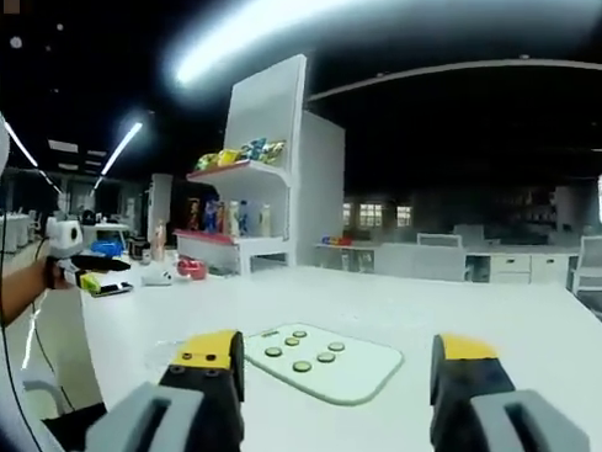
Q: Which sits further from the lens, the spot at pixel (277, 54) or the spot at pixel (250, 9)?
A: The spot at pixel (277, 54) is the farther one.
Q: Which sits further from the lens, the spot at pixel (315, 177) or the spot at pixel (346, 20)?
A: The spot at pixel (315, 177) is the farther one.
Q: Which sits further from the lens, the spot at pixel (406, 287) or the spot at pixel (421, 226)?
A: The spot at pixel (421, 226) is the farther one.
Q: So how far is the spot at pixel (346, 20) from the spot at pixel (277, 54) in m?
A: Around 0.9 m, point to point.
